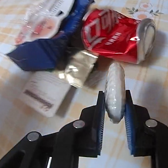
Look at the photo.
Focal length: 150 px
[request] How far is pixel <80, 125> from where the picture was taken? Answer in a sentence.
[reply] Pixel <80, 125> sits about 3.3 in away.
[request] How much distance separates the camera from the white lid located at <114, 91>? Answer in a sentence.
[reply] It's 4.1 in away.
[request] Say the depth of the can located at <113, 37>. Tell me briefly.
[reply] Close to 7.6 in.
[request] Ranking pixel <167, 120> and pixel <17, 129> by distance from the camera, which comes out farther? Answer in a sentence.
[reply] Pixel <17, 129> is more distant.
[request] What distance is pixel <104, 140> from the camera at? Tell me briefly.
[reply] Depth: 6.6 in.
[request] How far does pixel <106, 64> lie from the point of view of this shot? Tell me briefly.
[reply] 8.4 in from the camera.
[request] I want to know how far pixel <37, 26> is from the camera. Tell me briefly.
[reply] 9.3 in or so.
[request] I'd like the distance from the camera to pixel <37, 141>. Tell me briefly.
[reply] Somewhere near 2.9 in.
